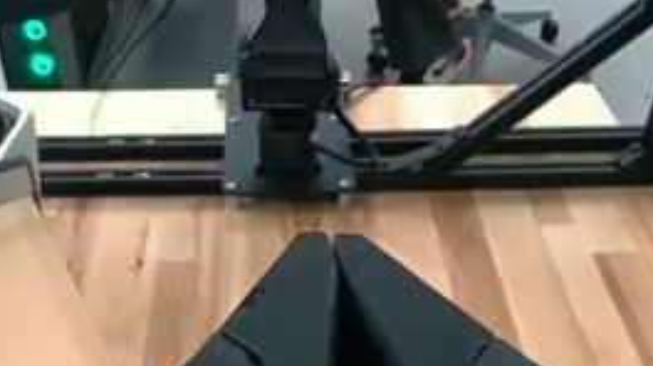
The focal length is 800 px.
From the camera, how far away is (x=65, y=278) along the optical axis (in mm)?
496

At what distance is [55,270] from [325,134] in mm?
366

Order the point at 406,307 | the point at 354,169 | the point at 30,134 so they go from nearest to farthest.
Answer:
1. the point at 406,307
2. the point at 30,134
3. the point at 354,169

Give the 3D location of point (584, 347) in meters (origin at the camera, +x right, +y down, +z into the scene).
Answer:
(0.204, 0.130, 0.661)

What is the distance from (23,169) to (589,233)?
50.7 centimetres

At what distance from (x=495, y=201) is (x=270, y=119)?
0.768ft

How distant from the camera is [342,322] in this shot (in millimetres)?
85

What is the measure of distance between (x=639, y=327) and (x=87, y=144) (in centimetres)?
54.3

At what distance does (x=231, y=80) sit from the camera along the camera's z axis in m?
0.876

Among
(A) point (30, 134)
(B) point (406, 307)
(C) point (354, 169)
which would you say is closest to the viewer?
(B) point (406, 307)

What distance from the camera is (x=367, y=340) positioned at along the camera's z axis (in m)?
0.082

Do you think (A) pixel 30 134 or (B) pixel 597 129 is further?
(B) pixel 597 129

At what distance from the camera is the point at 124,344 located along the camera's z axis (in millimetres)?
645

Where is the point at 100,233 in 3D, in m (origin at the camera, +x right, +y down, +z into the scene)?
(-0.213, 0.047, 0.745)

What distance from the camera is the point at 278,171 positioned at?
0.781 metres

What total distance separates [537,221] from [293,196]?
0.233 metres

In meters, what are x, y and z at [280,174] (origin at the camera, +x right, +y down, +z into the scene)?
(-0.046, -0.009, 0.780)

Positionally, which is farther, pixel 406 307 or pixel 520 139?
pixel 520 139

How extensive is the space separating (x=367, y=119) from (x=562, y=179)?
0.211 m

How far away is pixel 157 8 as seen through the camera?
9.041 feet

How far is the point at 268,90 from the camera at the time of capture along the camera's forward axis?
714mm

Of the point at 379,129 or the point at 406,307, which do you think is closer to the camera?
the point at 406,307

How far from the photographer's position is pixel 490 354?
0.073 meters
